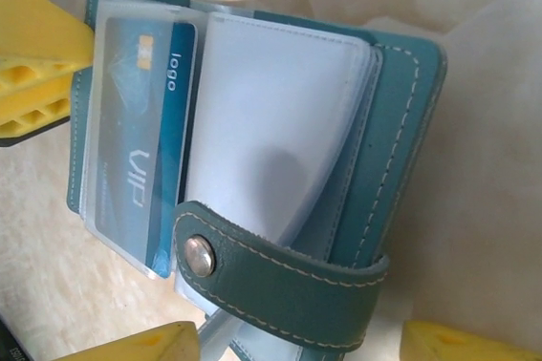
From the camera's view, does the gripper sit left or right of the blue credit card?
Right.

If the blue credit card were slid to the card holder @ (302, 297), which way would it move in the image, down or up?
Down.

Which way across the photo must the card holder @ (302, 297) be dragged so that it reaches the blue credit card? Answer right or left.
Left.

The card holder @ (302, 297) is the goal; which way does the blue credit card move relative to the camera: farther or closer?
Closer.

